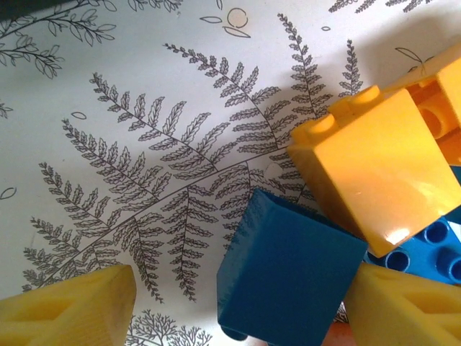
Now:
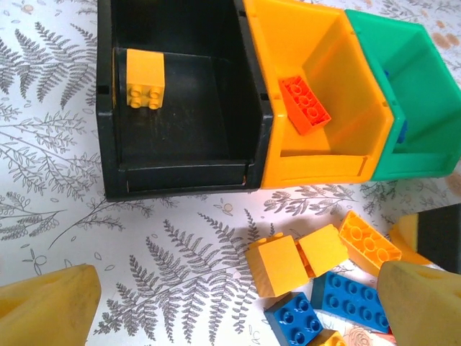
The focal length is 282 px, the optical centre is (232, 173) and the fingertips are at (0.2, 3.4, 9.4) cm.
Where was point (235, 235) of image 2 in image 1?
[262, 83]
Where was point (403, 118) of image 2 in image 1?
out of view
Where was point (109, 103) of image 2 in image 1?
out of view
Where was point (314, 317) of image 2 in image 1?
[457, 248]
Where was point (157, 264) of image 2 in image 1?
[100, 174]
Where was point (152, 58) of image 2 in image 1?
out of view
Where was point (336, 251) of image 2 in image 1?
out of view
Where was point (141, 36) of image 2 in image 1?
out of view
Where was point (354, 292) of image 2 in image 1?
out of view
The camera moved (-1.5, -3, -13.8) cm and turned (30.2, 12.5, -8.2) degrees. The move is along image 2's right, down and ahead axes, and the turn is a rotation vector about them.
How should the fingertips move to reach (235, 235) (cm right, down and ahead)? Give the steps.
Match in image 1: (262, 83)
Lens distortion: small
With the camera's turn undone = (262, 83) rotated by (-30.2, -12.5, 8.2) degrees = (200, 236)
Shift in x = 200 - 235 = -35 px
Pixels from centre = 200 - 232 = -32 px
Depth = (focal length * move right - pixels from centre * move ahead) / shift = (282 * (-1.5) - (-32) * (-13.8)) / (-35) = (-423 - 441.6) / (-35) = -864.6 / (-35) = 24.7 cm
Right of the camera = (x - centre x) * depth / focal length = (235 - 232) * 24.7 / 282 = 0.3 cm
Down from the camera = (y - centre y) * depth / focal length = (235 - 173) * 24.7 / 282 = 5.4 cm
Offset = (right, down, depth) - fingertips = (0.3, 5.4, 24.7) - (0.2, 3.4, 9.4) = (0.1, 2.0, 15.3) cm
Between the fingers? no
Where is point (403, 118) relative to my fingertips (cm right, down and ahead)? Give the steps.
Match in image 1: out of view, so can't triangulate
Depth: about 25.2 cm
Right of the camera = (x - centre x) * depth / focal length = (403 - 232) * 25.2 / 282 = 15.3 cm
Down from the camera = (y - centre y) * depth / focal length = (118 - 173) * 25.2 / 282 = -4.9 cm
Offset = (right, down, depth) - fingertips = (15.3, -4.9, 25.2) - (0.2, 3.4, 9.4) = (15.1, -8.3, 15.8) cm
Between the fingers? no
